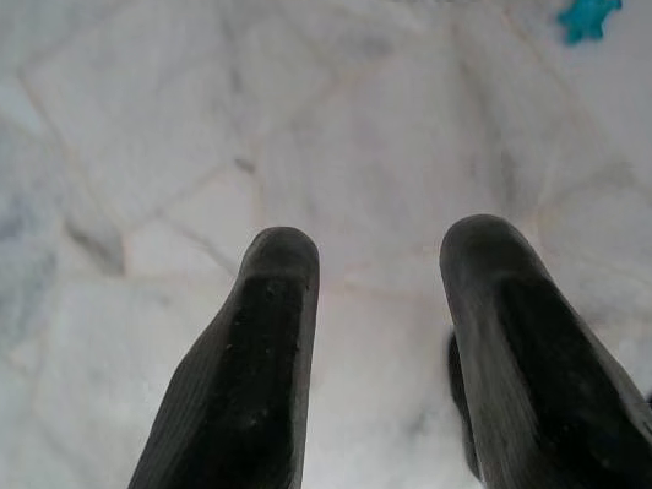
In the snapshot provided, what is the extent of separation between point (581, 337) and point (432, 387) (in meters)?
0.622

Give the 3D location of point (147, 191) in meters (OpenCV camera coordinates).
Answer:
(-0.255, -0.076, 0.723)

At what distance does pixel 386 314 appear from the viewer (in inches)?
26.21

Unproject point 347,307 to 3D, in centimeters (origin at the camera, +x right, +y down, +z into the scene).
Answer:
(2.9, 8.4, 67.3)

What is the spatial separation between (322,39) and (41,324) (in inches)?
22.39

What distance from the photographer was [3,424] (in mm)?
707

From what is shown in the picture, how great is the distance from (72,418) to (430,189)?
0.580 meters

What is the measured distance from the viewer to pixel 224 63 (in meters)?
0.737

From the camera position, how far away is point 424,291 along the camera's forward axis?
66.3 centimetres

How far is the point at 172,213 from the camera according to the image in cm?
71.5

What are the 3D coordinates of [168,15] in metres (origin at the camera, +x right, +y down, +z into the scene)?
(-0.248, -0.362, 0.782)

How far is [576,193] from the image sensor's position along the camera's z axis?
0.650 metres

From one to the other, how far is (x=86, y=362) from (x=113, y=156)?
0.968 ft

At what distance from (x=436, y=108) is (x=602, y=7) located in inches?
10.59

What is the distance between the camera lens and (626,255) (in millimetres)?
635

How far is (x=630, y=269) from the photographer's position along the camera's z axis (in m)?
0.633

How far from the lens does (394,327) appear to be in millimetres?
663

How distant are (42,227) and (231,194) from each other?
280 millimetres
